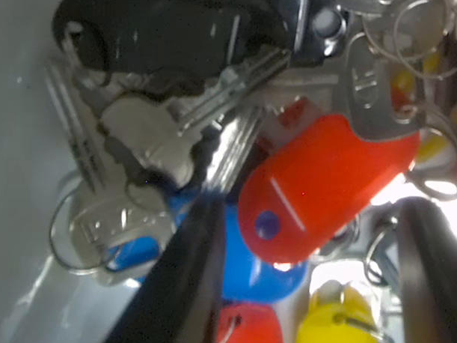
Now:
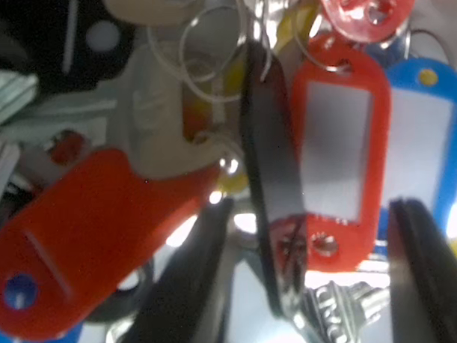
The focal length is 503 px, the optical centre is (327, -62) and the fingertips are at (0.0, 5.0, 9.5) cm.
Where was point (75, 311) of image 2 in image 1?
[309, 247]
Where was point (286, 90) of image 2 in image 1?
out of view
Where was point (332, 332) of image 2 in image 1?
out of view
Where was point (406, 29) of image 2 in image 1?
out of view
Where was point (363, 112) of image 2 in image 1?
out of view
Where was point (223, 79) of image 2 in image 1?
[427, 61]
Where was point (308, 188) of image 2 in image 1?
out of view
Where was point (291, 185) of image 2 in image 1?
out of view
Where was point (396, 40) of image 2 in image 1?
out of view
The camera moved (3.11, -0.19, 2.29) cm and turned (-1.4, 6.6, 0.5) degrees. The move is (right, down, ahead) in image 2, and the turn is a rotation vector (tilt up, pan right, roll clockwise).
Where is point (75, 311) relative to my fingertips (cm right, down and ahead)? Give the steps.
Same point in image 1: (309, 247)
Lens distortion: small
Without the rotation = (309, 247) rotated by (1.4, -6.6, -0.5) degrees = (254, 234)
Disparity in x = 254 − 75 = 179 px
Pixels from centre = 254 − 327 = -73 px
Depth = (focal length × move right − pixels from centre × move ahead) / disparity = (503 × 3.11 − (-73) × 2.29) / 179 = (1564.33 − (-167.17)) / 179 = 1731.5 / 179 = 9.7 cm
Right of the camera ≈ -4.8 cm
Down from the camera ≈ 6.7 cm
From the fingertips = (right, down, depth) − fingertips = (-4.8, 6.7, 9.7) − (0.0, 5.0, 9.5) = (-4.8, 1.7, 0.2) cm
Would the fingertips close on that exact spot? maybe
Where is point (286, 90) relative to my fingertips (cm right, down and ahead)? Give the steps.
Same point in image 1: out of view, so can't triangulate
Depth ≈ 10.5 cm
Right of the camera ≈ -0.9 cm
Down from the camera ≈ 3.0 cm
From the fingertips = (right, down, depth) − fingertips = (-0.9, 3.0, 10.5) − (0.0, 5.0, 9.5) = (-0.9, -2.0, 1.0) cm
Would the fingertips close on that exact spot? no
